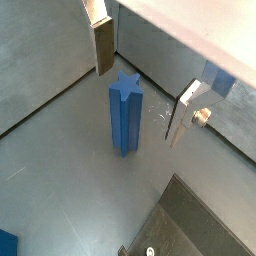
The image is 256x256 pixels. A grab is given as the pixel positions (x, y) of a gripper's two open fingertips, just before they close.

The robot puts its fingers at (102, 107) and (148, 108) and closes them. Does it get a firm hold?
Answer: Yes

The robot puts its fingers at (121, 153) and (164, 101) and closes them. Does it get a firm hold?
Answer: No

